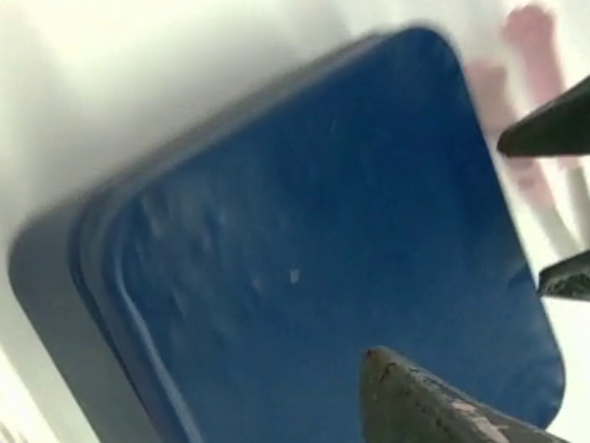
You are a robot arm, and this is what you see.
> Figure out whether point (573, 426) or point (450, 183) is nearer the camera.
Point (450, 183) sits closer.
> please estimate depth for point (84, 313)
Somewhere near 21.2 cm.
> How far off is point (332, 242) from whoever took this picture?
Somewhere near 26.0 cm.
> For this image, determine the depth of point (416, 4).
Estimated at 41.3 cm.
